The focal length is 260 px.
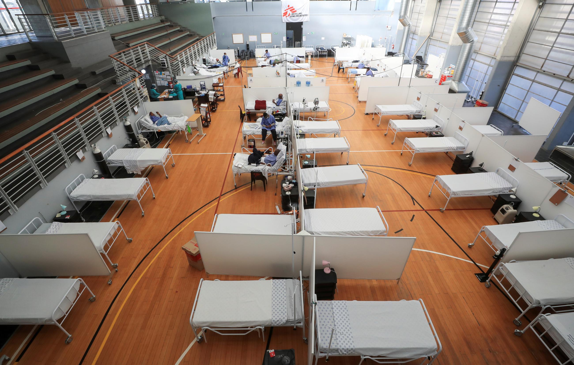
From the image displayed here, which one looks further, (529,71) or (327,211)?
(529,71)

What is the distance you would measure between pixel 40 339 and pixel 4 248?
1783 millimetres

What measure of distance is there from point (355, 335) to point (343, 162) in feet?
19.5

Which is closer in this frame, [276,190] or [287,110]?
[276,190]

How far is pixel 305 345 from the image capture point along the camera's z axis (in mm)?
4176

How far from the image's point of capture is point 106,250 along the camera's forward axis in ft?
19.0

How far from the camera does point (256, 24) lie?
22125mm

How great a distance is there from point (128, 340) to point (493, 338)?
19.5ft

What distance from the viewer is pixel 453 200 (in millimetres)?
7145

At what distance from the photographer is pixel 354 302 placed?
407cm

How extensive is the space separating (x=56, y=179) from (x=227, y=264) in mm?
4802

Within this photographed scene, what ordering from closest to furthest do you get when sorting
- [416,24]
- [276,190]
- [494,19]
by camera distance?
[276,190] < [494,19] < [416,24]

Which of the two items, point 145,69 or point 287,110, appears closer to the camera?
point 287,110

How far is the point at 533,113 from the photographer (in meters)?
8.90

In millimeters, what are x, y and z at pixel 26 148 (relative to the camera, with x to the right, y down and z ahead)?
(-5752, -741, 5770)

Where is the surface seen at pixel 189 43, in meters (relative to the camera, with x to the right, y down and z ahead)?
(-6.59, -9.38, 17.70)

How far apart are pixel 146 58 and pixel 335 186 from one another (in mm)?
11703

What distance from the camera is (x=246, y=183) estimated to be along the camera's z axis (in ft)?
26.0

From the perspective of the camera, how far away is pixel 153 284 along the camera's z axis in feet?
16.8

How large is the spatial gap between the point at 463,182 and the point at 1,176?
10085 mm

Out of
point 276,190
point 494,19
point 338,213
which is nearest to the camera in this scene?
point 338,213

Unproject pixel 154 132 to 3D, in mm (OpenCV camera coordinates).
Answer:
(-5114, -1940, 10109)

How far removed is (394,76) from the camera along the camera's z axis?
1448 centimetres
